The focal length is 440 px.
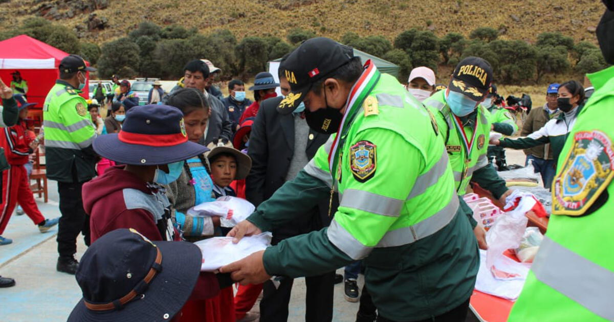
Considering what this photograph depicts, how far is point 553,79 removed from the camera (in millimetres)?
35219

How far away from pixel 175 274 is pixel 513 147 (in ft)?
15.6

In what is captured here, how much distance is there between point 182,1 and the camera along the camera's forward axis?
6338 cm

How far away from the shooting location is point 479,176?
360cm

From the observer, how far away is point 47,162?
4457mm

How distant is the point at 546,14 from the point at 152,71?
147 feet

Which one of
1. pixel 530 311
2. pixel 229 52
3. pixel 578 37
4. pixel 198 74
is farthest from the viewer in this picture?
pixel 578 37

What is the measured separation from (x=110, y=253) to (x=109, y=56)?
130 ft

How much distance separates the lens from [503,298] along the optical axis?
8.58 feet

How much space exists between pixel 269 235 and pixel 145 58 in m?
41.0

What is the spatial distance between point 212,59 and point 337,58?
122 feet

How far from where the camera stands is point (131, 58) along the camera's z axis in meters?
37.7

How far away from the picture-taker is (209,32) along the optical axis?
50312mm

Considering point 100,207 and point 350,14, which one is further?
point 350,14

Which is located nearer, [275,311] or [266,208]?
[266,208]

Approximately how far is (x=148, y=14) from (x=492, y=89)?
198ft

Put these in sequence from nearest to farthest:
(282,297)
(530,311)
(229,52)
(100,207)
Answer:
(530,311)
(100,207)
(282,297)
(229,52)

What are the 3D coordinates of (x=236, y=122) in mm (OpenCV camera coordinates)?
(-1280, -703, 8078)

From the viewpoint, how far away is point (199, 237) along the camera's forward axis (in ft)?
8.75

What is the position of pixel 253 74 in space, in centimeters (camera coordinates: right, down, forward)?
(-472, -758, 3878)

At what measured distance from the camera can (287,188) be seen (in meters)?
2.43

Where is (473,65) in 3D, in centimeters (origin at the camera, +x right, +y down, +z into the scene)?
(123, -71, 328)
